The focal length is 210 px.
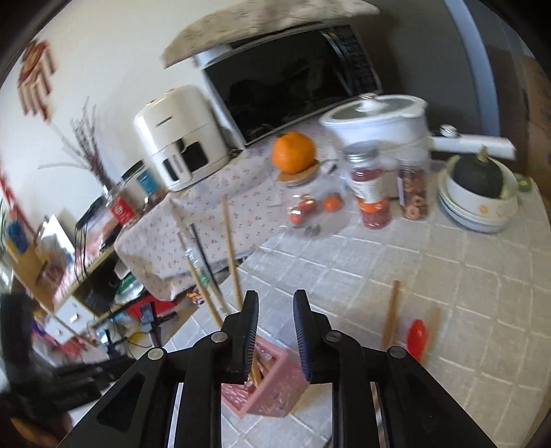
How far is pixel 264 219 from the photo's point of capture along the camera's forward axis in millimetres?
642

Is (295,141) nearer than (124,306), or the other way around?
(295,141)

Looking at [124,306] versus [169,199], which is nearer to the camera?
[169,199]

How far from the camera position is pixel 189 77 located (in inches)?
22.49

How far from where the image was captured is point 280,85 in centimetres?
43.1

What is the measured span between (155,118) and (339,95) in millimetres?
512

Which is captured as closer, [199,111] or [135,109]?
[199,111]

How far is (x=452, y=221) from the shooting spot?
0.915 ft

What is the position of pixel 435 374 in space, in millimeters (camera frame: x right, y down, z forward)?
(180, 150, 154)

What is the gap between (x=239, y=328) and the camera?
8.4cm

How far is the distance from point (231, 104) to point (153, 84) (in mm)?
476

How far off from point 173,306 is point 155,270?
0.297m

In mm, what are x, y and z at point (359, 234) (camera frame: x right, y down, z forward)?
(149, -14, 366)

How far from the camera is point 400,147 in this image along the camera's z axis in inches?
11.59

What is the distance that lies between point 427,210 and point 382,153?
133 millimetres

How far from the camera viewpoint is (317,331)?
83 mm

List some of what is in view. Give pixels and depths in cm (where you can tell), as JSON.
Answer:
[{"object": "chopsticks", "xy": [229, 255]}, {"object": "squash", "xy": [478, 176]}, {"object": "white cooker", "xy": [375, 121], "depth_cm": 27.8}, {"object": "basket", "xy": [271, 392], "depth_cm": 16.3}, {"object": "red spoon", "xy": [418, 332], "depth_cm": 19.3}]

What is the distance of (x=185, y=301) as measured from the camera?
2.873ft
